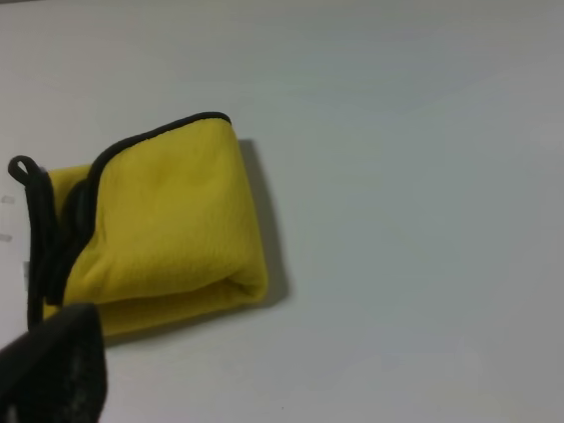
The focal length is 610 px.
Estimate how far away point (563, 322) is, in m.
0.419
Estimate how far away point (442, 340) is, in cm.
41.1
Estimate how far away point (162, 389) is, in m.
0.391
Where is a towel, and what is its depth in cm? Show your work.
Pixel: (145, 233)
Opposite edges: (30, 254), (253, 202)
Size in the image = sqrt((253 - 30)**2 + (254 - 202)**2) = 229 px
Real size ~ 15.8 cm
Depth = focal length * real size / size in the image = 610 * 15.8 / 229 = 42.1 cm
